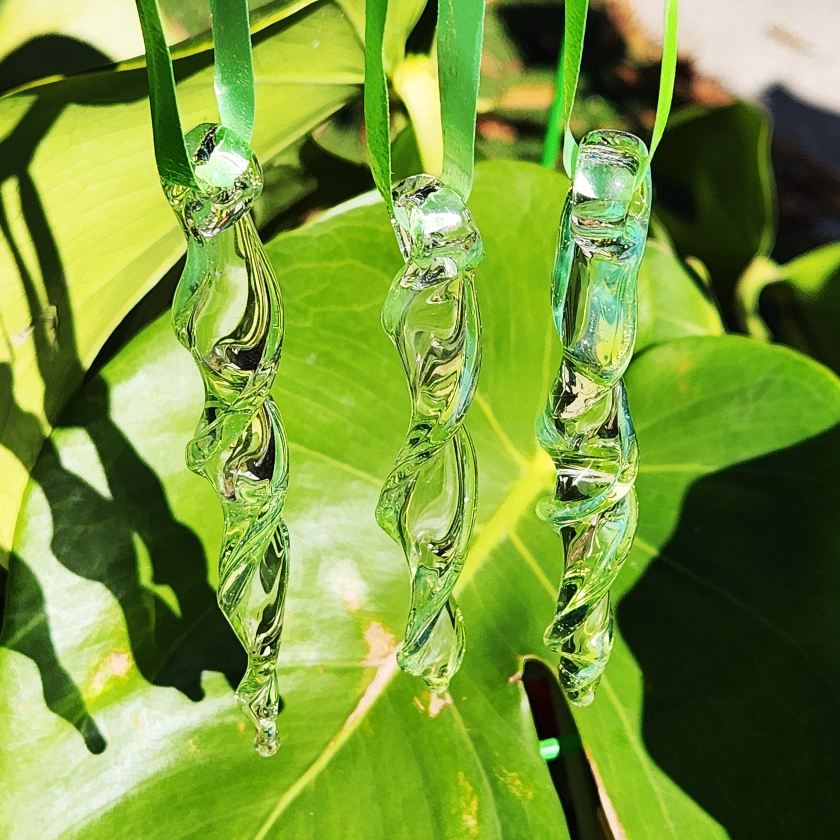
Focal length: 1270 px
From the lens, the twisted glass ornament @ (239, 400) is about 21.1 centimeters away.
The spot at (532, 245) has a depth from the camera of 29.0 centimeters.
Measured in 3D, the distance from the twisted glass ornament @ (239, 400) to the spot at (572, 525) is 6.5 centimeters.
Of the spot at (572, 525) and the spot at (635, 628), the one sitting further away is the spot at (635, 628).
